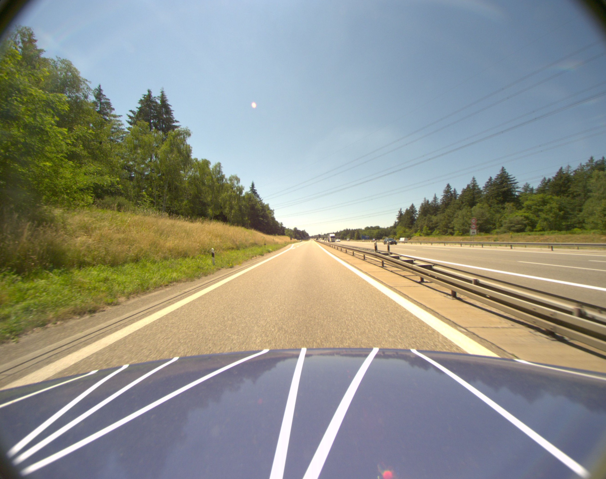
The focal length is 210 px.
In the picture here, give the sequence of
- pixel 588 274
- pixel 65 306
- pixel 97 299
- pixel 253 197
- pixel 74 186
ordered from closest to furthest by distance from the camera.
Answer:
1. pixel 65 306
2. pixel 97 299
3. pixel 588 274
4. pixel 74 186
5. pixel 253 197

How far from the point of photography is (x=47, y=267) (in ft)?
18.5

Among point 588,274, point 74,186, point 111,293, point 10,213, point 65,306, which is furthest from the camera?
point 74,186

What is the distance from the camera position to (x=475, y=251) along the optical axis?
21383 mm

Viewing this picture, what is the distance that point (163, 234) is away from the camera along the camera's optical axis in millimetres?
12530

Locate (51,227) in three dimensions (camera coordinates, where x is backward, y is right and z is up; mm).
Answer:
(-7127, -8471, 478)

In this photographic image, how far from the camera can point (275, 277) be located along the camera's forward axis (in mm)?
9431

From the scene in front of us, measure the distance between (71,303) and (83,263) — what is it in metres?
2.19

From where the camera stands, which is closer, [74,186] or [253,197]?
[74,186]

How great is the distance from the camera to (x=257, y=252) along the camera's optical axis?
21.0m

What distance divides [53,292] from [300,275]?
24.2 feet

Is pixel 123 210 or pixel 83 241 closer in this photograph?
pixel 83 241

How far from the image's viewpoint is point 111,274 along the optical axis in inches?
269

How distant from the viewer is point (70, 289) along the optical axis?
17.2 feet

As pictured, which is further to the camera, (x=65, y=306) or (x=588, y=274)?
(x=588, y=274)

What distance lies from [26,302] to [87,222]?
16.8 ft

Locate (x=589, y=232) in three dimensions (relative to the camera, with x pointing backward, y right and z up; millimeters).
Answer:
(-42669, 57294, 1884)

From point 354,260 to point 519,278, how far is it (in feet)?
28.3

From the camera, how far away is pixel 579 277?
816cm

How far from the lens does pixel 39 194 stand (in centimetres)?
938

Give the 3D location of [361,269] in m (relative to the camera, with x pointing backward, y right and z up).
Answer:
(-11.23, 3.03, -1.45)

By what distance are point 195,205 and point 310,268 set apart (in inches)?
1053

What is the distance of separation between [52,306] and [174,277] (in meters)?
3.93
